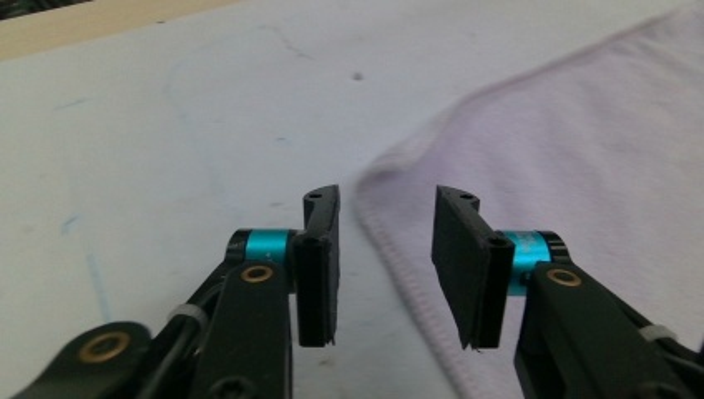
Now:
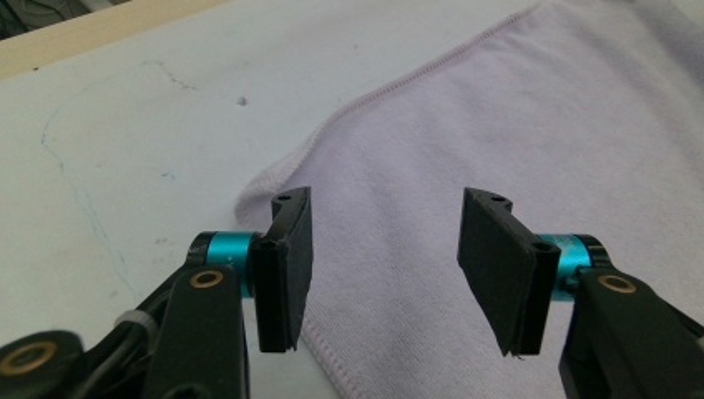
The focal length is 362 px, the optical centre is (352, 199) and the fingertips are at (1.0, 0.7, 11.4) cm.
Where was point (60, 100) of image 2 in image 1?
[182, 54]
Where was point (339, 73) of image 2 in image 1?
[457, 60]
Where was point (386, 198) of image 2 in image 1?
[508, 195]
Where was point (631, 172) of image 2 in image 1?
out of view
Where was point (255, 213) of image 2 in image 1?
[375, 189]
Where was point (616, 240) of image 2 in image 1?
out of view
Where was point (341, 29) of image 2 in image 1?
[458, 15]
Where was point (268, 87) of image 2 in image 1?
[383, 65]
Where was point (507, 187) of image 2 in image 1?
[638, 201]
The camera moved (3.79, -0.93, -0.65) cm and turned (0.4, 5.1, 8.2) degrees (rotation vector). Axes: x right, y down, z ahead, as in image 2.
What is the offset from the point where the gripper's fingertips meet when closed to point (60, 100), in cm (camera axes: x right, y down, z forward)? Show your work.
In image 1: (182, 54)
Lens distortion: small
Without the rotation = (182, 54) rotated by (-0.4, -5.1, -8.2) degrees = (121, 79)
Disparity in x = 121 - 60 = 61 px
Pixels from centre = 121 - 352 = -231 px
Depth = (focal length × move right - pixels from centre × move ahead) / disparity = (362 × 3.79 - (-231) × (-0.65)) / 61 = (1371.98 - 150.15) / 61 = 1221.83 / 61 = 20.0 cm
Right of the camera ≈ -16.3 cm
Down from the camera ≈ -5.5 cm
From the fingertips = (right, down, depth) - fingertips = (-16.3, -5.5, 20.0) - (1.0, 0.7, 11.4) = (-17.3, -6.2, 8.6) cm
Between the fingers? no
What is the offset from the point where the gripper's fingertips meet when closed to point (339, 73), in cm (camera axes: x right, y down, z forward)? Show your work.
In image 1: (457, 60)
Lens distortion: small
Without the rotation = (457, 60) rotated by (-0.4, -5.1, -8.2) degrees = (403, 55)
Disparity in x = 403 - 339 = 64 px
Pixels from centre = 403 - 352 = 51 px
Depth = (focal length × move right - pixels from centre × move ahead) / disparity = (362 × 3.79 - 51 × (-0.65)) / 64 = (1371.98 - (-33.15)) / 64 = 1405.13 / 64 = 22.0 cm
Right of the camera = (x - centre x) × depth / focal length = (339 - 352) × 22.0 / 362 = -0.8 cm
Down from the camera = (y - centre y) × depth / focal length = (73 - 199) × 22.0 / 362 = -7.7 cm
From the fingertips = (right, down, depth) - fingertips = (-0.8, -7.7, 22.0) - (1.0, 0.7, 11.4) = (-1.8, -8.4, 10.6) cm
Between the fingers? no
